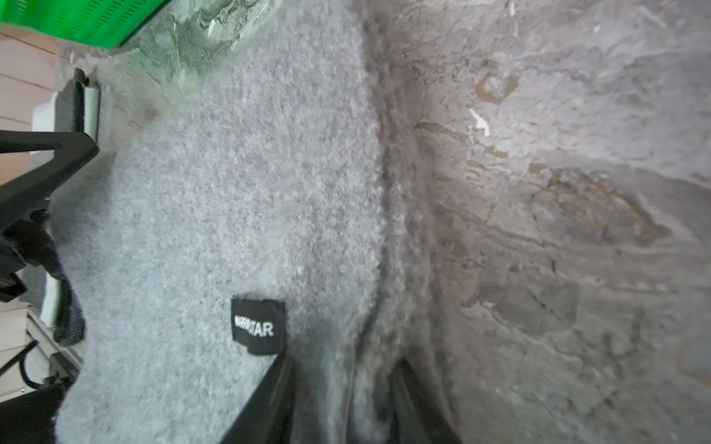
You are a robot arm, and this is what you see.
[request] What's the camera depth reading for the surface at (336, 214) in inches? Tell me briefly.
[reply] Maybe 4.0 inches.
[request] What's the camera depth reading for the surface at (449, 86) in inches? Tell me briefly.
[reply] Maybe 4.7 inches.
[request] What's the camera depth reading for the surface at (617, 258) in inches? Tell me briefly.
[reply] Maybe 3.7 inches.
